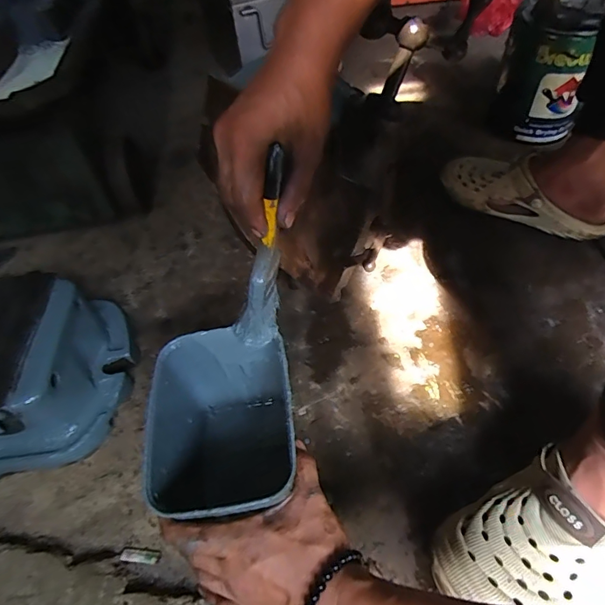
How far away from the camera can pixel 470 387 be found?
0.529m

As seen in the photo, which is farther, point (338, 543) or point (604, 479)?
point (604, 479)

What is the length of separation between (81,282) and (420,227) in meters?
0.561

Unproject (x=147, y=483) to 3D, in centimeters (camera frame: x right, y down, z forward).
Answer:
(-11.8, 13.7, 34.2)

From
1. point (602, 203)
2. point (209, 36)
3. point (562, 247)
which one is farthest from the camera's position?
point (209, 36)

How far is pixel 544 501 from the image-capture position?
1.252 feet

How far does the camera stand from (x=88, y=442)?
511 millimetres

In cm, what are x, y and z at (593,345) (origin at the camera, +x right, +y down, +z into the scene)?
(38.6, 5.7, 55.9)

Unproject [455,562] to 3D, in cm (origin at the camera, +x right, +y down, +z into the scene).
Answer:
(13.1, 22.0, 37.4)

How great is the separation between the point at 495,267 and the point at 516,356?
159 mm

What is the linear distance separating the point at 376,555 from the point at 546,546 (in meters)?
0.153

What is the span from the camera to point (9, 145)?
58.9cm

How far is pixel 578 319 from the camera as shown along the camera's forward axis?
0.579 metres

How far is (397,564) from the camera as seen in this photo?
426 millimetres

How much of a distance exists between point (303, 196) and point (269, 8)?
0.817 m

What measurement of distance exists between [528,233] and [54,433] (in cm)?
71.9

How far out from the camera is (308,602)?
11.62 inches

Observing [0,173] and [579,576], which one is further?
[0,173]

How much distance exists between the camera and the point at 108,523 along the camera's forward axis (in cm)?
47.7

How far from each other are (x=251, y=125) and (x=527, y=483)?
400 millimetres

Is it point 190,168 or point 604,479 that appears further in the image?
point 190,168

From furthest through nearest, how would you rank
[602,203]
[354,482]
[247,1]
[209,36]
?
[209,36] > [247,1] > [602,203] > [354,482]

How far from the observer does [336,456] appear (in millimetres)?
493
